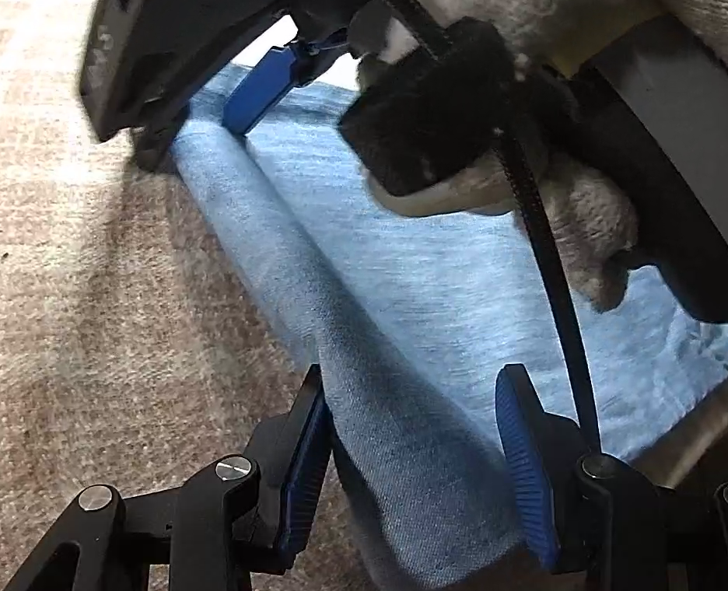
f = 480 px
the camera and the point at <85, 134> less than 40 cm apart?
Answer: Yes
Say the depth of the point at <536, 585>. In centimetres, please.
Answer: 20.0
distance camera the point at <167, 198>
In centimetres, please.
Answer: 23.0
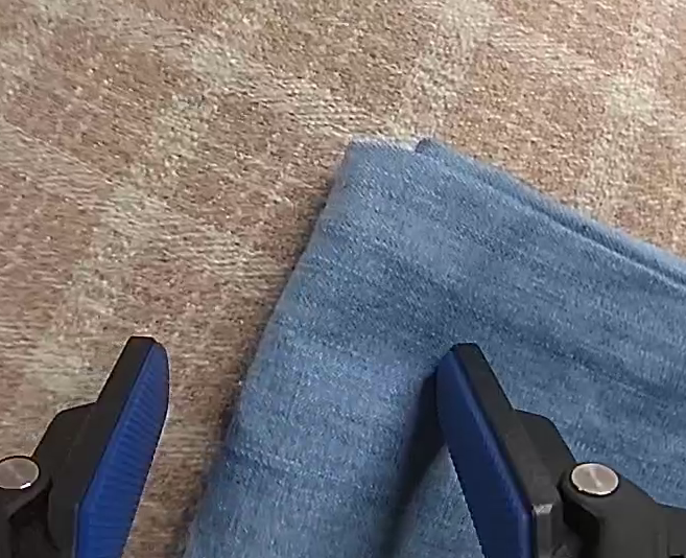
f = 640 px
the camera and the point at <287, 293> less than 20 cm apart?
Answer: Yes
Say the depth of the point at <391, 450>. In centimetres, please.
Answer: 12.7
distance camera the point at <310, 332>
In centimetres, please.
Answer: 12.8
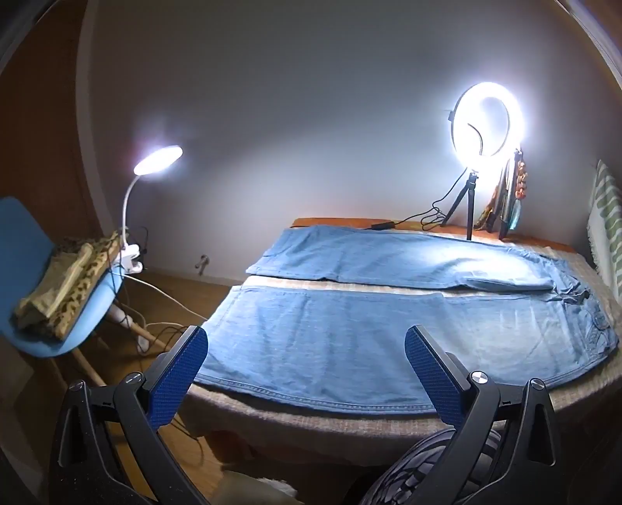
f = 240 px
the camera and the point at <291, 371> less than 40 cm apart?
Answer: Yes
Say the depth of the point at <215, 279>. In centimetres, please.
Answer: 106.0
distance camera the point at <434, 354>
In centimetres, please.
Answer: 8.0
